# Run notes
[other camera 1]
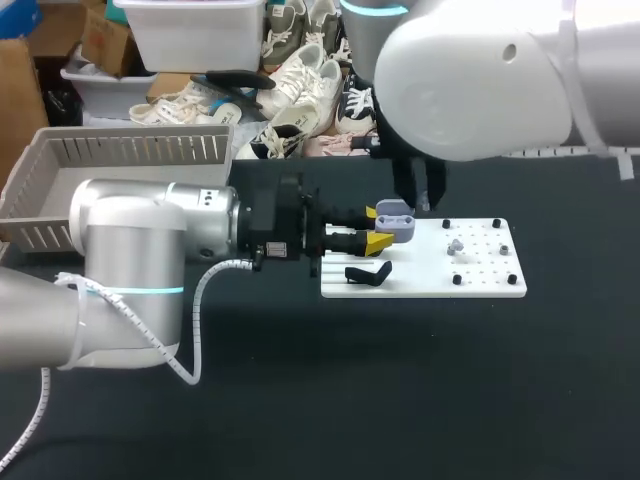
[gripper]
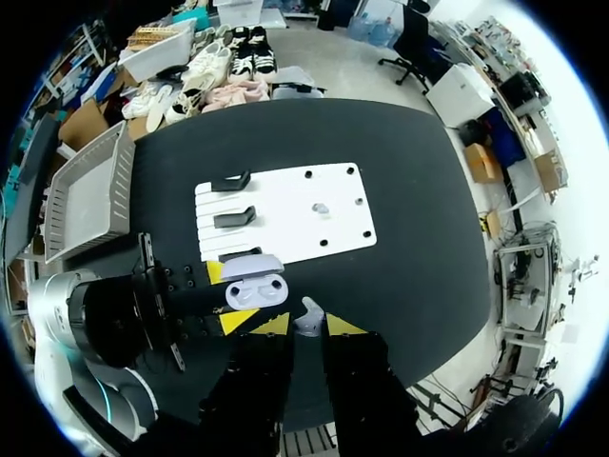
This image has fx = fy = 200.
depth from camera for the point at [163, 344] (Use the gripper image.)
126 millimeters
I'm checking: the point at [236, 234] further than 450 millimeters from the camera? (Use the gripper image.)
no
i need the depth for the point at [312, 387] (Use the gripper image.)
299 millimeters
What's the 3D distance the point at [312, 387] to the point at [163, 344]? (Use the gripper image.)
287 millimeters
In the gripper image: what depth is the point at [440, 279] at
375 millimeters
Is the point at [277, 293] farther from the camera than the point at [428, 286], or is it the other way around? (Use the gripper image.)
the point at [428, 286]
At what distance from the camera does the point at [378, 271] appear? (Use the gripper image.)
347 millimeters
